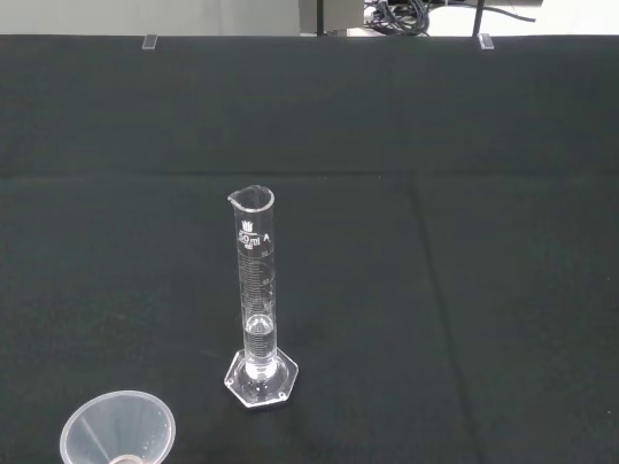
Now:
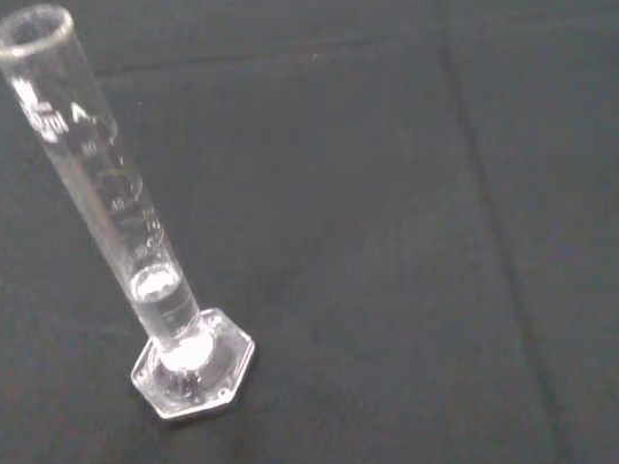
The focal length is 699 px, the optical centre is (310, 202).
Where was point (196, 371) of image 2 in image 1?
[265, 381]
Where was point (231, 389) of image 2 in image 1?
[286, 393]
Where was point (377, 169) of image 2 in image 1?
[369, 265]
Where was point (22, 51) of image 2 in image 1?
[252, 210]
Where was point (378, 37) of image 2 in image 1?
[368, 172]
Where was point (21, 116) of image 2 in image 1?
[117, 197]
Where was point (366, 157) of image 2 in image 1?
[362, 257]
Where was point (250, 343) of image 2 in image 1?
[297, 368]
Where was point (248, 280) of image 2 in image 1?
[291, 329]
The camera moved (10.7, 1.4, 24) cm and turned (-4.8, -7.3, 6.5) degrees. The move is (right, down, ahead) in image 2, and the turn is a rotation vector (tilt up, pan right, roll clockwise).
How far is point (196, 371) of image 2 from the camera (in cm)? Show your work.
Match in image 1: (265, 381)
Lens distortion: small
Without the rotation = (265, 381) rotated by (4.8, 7.3, -6.5) degrees = (371, 319)
Disparity in x = 371 - 196 = 175 px
Pixels from centre = 371 - 310 = 61 px
Depth = (focal length * move right - pixels from centre * move ahead) / disparity = (699 * 10.7 - 61 * 24) / 175 = (7479.3 - 1464) / 175 = 6015.3 / 175 = 34.4 cm
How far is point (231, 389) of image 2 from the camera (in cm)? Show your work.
Match in image 1: (286, 393)
Lens distortion: small
Without the rotation = (286, 393) rotated by (4.8, 7.3, -6.5) degrees = (393, 329)
Disparity in x = 393 - 231 = 162 px
Pixels from centre = 393 - 310 = 83 px
Depth = (focal length * move right - pixels from centre * move ahead) / disparity = (699 * 10.7 - 83 * 24) / 162 = (7479.3 - 1992) / 162 = 5487.3 / 162 = 33.9 cm
